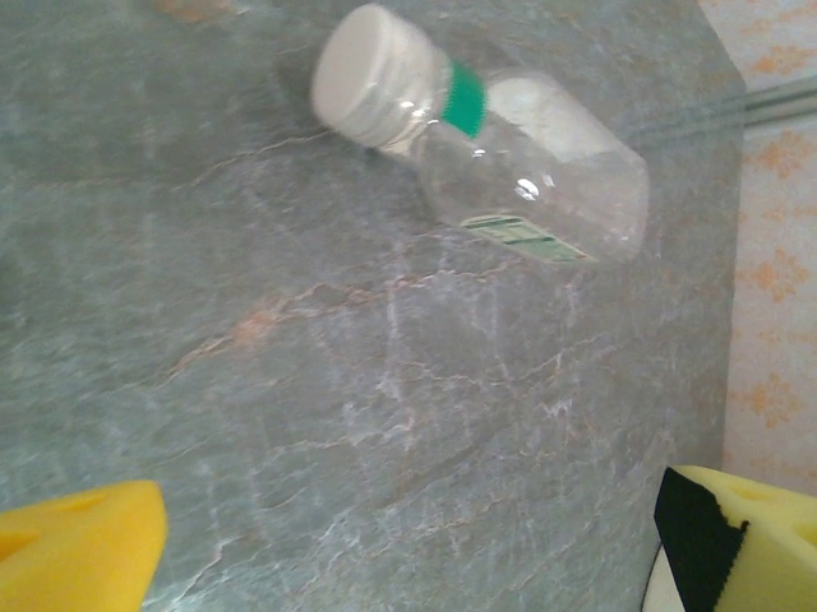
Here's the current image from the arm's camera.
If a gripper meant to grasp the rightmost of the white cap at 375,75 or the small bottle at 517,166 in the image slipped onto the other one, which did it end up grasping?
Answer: The white cap
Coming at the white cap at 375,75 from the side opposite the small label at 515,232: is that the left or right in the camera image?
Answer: Left
